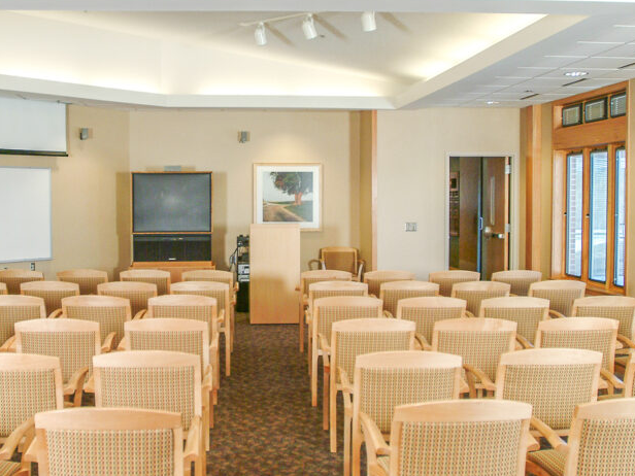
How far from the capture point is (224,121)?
421 inches

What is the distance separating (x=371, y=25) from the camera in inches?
252

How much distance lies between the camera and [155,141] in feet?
34.5

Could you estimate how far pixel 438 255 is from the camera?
10.4 metres

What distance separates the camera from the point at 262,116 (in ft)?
35.4

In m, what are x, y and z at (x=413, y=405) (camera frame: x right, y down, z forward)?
(0.37, 0.64, 2.31)

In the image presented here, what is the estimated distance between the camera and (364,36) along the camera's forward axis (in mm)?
8039

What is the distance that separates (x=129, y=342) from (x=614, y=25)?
16.0 ft

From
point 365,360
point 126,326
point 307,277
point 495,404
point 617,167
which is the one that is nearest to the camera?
point 495,404

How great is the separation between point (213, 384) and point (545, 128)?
7526mm

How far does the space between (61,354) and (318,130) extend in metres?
7.72

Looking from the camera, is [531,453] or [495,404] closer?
[495,404]

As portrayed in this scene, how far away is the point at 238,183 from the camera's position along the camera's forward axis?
1080 cm

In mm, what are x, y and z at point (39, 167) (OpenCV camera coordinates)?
(-4500, -1144, 9233)

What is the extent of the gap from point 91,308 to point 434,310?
292 cm

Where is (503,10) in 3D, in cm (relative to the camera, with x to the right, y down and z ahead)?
(155, -190, 505)

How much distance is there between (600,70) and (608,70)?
0.09 m

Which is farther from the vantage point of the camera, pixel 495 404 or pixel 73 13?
pixel 73 13

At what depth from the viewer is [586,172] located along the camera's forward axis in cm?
923

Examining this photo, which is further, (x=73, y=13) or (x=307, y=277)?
(x=73, y=13)

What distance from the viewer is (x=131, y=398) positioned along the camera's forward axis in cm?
301

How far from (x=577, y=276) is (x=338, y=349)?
6837mm

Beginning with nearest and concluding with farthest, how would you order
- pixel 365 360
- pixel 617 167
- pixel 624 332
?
pixel 365 360 < pixel 624 332 < pixel 617 167
